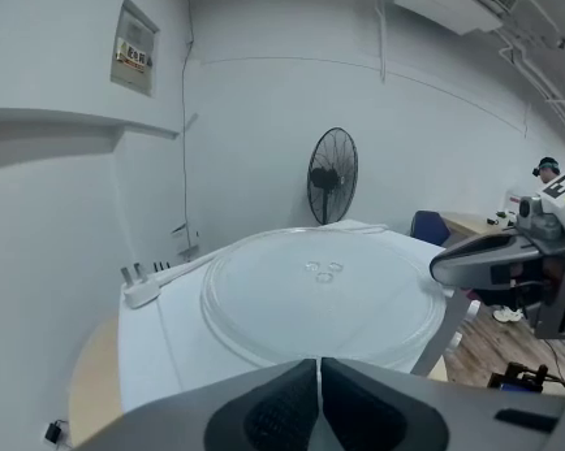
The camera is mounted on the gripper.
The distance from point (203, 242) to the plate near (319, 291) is 1.9 meters.
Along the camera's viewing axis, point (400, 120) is 1.7 meters out.
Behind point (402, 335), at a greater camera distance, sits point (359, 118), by 1.6 meters.
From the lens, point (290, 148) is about 1.7 meters away.
